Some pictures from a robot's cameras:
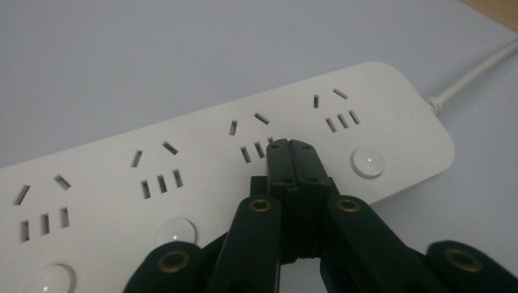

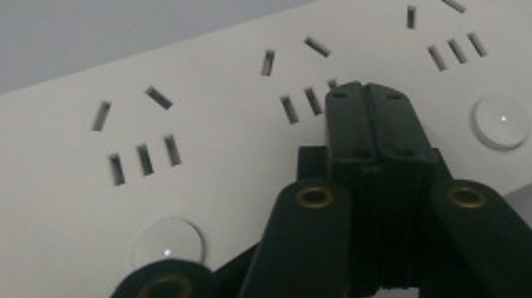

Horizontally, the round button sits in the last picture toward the right.
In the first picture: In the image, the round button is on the right.
